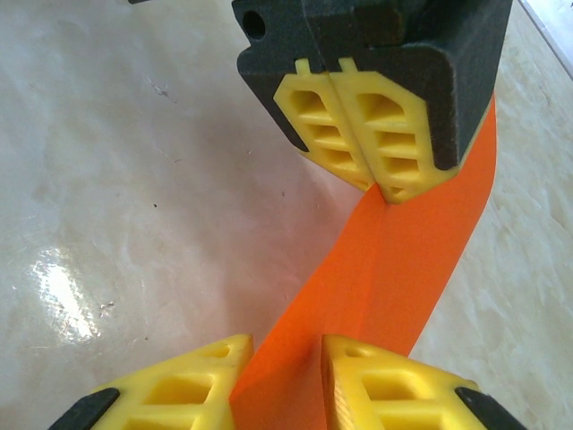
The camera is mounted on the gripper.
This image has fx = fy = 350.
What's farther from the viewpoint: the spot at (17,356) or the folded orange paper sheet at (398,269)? The folded orange paper sheet at (398,269) sits farther back.
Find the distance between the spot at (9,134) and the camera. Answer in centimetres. Close to 12.1 centimetres.
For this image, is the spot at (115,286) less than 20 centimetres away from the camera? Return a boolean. true
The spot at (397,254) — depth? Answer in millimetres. It's about 142 millimetres away.
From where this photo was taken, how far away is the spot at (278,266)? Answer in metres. It's about 0.152 metres away.
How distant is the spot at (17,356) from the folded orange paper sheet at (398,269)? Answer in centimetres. Best guess: 13.3 centimetres.
